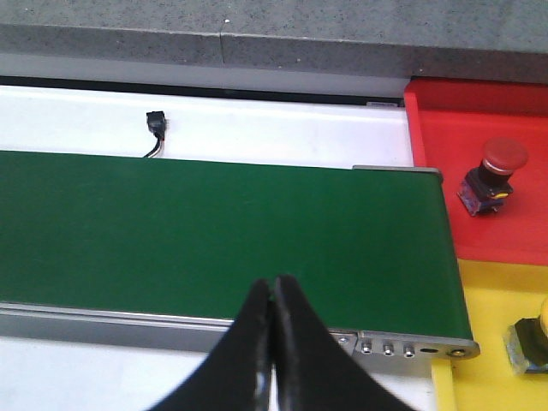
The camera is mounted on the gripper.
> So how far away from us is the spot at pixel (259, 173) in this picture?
0.378 m.
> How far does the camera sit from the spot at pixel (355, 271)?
0.317 m.
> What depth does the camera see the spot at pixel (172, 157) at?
0.489 m.
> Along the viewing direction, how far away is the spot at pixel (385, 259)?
0.323 m.
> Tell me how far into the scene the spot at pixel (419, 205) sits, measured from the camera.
0.352 m.
